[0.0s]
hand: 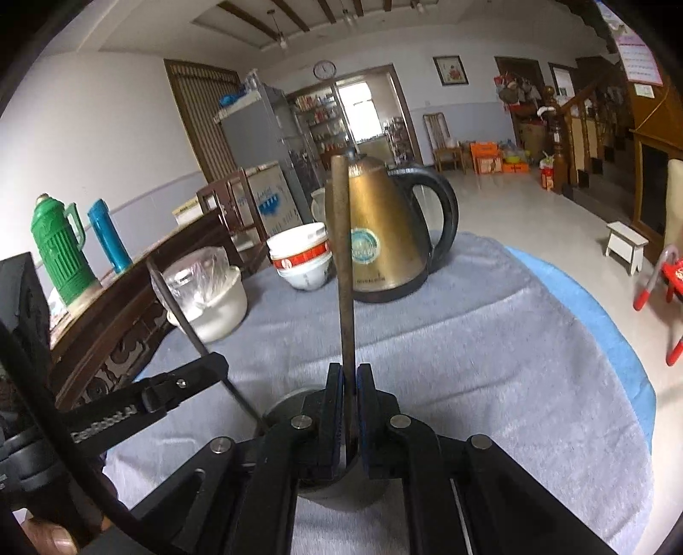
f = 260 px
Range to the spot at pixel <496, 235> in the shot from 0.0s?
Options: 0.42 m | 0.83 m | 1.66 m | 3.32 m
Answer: 1.66 m
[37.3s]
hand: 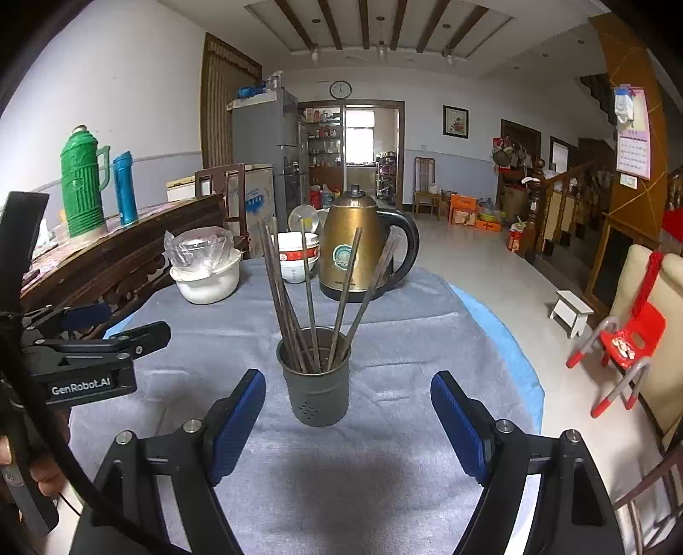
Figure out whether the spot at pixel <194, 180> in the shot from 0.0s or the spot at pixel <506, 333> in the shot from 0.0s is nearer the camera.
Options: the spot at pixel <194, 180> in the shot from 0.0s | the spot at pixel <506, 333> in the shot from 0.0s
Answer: the spot at pixel <506, 333> in the shot from 0.0s
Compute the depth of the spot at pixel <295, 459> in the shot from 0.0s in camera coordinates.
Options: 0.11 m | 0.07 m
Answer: 0.07 m
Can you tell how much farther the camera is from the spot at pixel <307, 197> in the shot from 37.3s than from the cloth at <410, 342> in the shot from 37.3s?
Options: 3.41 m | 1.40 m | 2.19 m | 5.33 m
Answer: 3.41 m
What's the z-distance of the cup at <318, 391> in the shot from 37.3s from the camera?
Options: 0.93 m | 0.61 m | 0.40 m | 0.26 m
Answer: 0.26 m
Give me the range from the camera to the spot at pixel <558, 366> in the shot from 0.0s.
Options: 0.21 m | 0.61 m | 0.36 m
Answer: 0.21 m
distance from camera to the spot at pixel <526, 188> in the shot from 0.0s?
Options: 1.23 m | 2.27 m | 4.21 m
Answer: 2.27 m
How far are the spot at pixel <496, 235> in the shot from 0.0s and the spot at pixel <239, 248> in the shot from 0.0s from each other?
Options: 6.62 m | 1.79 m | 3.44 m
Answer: 1.79 m
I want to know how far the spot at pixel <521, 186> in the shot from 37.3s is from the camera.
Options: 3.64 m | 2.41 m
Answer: 3.64 m
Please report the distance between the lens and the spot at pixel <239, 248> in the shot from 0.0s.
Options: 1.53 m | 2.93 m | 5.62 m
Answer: 1.53 m
